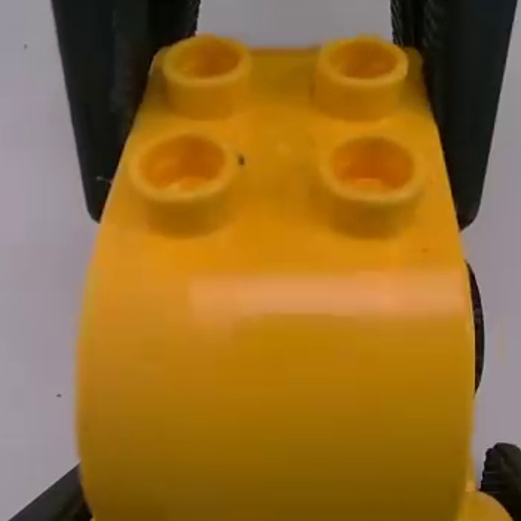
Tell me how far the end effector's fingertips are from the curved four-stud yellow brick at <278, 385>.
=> about 2.2 in
